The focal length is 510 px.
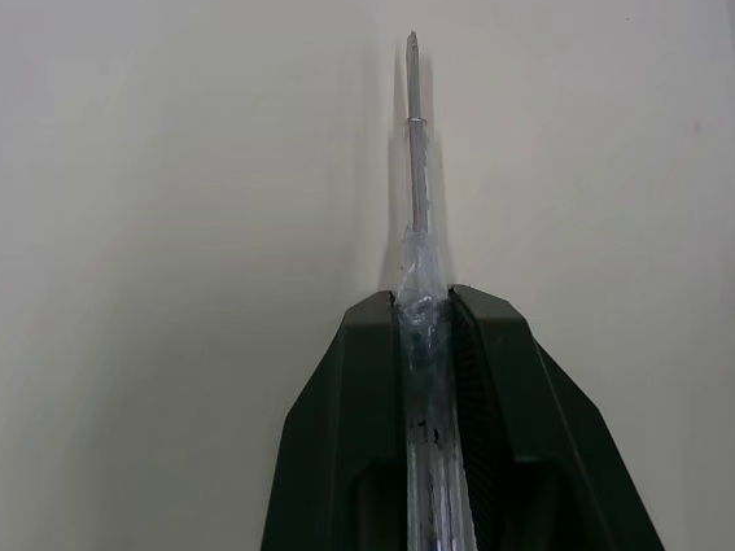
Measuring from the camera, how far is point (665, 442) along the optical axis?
0.309ft

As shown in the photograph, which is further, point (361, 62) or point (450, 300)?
point (361, 62)

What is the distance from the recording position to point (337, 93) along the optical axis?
0.398ft

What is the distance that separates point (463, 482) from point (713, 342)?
0.193ft

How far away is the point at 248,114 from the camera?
0.400 feet

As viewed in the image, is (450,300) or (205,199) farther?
(205,199)

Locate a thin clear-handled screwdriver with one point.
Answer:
(415, 184)

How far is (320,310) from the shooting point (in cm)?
10.6

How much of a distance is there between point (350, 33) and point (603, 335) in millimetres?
93

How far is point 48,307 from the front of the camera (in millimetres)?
110

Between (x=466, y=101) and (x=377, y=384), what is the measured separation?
7.8 cm

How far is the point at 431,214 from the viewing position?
0.356ft

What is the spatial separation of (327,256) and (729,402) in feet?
0.277

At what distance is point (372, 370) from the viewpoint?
0.225 ft

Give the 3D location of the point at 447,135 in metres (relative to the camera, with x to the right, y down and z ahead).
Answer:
(0.018, -0.032, 0.115)

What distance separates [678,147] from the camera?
11.4cm

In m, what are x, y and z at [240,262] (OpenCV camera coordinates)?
(-0.027, -0.003, 0.111)
